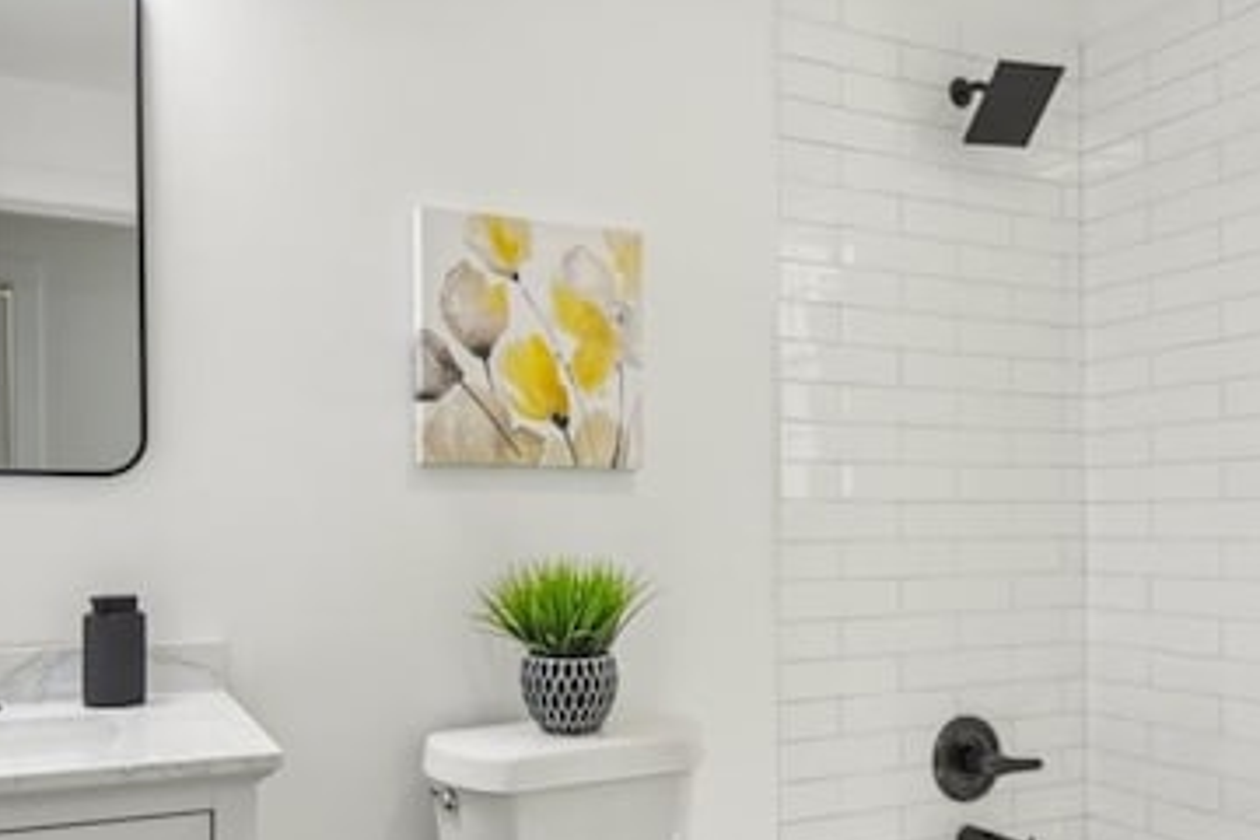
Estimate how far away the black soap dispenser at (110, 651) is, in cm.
158.5
